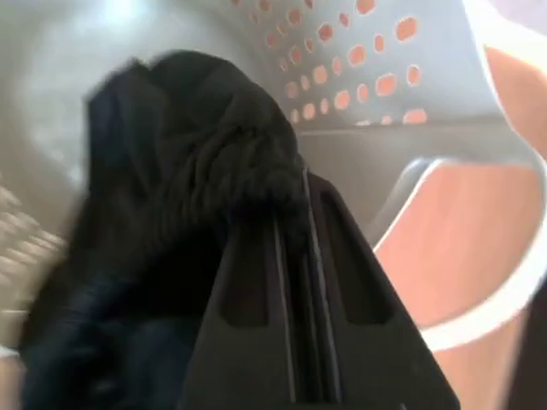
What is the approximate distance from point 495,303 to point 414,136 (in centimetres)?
18.6

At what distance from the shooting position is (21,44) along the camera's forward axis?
487 millimetres

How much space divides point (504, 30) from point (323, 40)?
0.420 m

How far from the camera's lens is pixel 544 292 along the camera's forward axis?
721 mm

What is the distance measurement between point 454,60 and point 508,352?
1.930ft

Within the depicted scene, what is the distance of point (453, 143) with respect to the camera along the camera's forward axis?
0.327 m

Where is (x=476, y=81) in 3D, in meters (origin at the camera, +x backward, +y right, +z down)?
(-0.313, 0.140, -0.086)

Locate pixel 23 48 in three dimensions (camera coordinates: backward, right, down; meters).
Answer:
(-0.493, -0.284, -0.179)

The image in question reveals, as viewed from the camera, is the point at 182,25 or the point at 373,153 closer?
the point at 373,153

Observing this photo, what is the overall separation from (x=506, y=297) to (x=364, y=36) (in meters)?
0.280

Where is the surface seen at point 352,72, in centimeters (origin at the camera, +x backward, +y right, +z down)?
(-44.3, 7.8, -13.0)

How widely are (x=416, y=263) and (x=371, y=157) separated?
0.285 meters

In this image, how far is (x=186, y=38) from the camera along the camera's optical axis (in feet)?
1.848

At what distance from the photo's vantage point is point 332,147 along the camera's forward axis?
47.5 cm

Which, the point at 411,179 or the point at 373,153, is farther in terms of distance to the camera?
the point at 373,153

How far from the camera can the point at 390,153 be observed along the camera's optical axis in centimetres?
38.7

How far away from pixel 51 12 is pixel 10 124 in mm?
136

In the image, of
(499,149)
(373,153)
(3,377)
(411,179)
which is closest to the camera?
(499,149)

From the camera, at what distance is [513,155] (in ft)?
0.902

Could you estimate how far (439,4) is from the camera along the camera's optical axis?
1.083 ft

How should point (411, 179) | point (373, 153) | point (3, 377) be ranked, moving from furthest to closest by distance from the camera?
point (3, 377)
point (373, 153)
point (411, 179)

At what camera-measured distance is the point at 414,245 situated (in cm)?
63.3

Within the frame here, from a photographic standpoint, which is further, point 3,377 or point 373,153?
point 3,377
